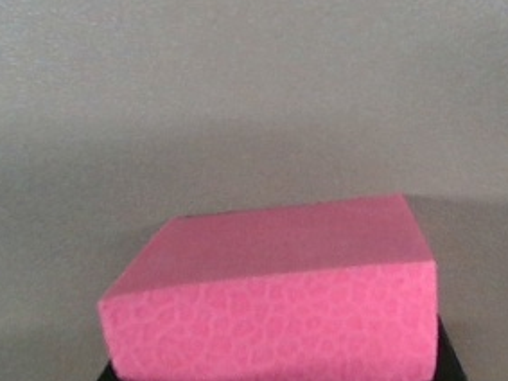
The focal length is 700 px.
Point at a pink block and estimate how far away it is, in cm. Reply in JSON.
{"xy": [270, 336], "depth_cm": 11.9}
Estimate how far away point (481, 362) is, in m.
0.186
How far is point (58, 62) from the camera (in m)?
0.181
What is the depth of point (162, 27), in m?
0.179
